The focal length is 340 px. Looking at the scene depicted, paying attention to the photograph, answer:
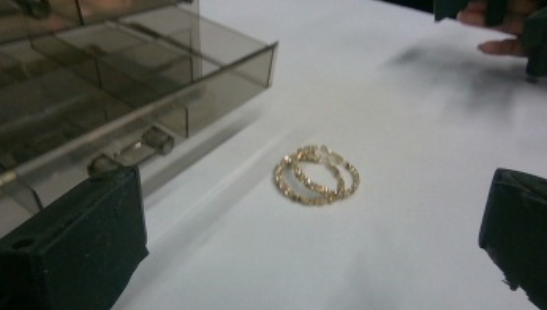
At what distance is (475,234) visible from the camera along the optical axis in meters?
0.19

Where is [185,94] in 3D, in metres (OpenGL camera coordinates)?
(-0.040, 0.027, -0.157)

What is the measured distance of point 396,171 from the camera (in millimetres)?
225

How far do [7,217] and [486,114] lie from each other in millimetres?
338

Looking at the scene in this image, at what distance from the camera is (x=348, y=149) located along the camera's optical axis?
0.786 feet

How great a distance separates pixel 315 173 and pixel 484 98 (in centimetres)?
21.5

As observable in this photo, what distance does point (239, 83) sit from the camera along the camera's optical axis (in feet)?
0.64

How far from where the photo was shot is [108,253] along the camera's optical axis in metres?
0.07

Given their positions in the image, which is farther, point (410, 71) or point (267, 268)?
point (410, 71)

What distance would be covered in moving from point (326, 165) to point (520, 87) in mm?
268

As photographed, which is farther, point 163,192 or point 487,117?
point 487,117

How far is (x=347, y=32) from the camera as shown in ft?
1.41

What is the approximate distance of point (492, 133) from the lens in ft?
0.90

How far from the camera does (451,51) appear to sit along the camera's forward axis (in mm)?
417

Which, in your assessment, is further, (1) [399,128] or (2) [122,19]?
(1) [399,128]

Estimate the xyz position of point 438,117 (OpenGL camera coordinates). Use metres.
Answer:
(0.139, 0.031, -0.287)

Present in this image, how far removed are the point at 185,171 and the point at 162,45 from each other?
0.09 m
